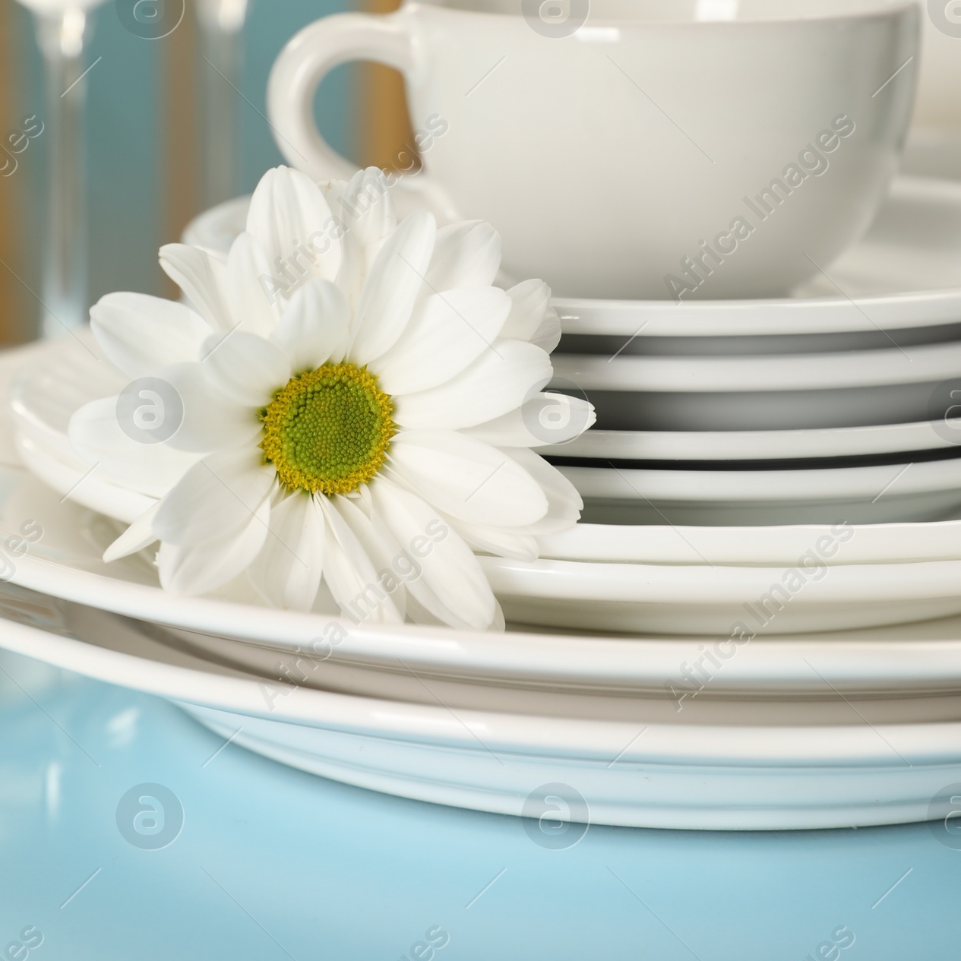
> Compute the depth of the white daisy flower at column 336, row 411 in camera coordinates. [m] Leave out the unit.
0.480
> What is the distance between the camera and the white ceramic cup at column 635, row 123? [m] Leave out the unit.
0.526
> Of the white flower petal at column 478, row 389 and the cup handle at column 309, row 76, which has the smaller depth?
white flower petal
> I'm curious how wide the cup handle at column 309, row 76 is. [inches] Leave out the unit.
1.0
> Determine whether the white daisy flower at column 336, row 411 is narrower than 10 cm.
Yes.
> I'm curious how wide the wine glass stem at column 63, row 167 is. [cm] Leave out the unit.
0.8
